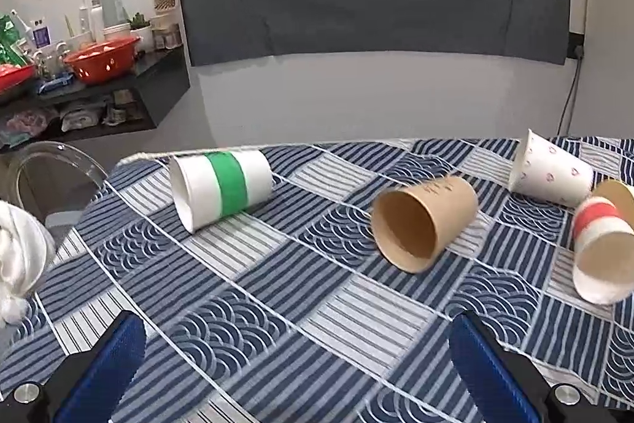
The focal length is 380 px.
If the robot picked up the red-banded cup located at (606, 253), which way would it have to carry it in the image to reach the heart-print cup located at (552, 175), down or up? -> up
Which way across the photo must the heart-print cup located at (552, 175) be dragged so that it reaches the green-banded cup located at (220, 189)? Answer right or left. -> left
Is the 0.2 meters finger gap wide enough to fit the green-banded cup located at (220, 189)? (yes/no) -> yes
